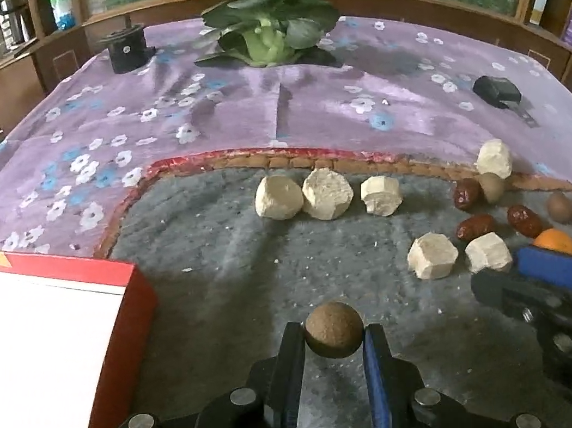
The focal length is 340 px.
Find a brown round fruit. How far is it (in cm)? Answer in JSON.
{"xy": [335, 338], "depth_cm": 11.2}
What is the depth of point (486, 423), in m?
0.07
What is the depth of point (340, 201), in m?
0.20
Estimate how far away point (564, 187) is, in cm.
23.6
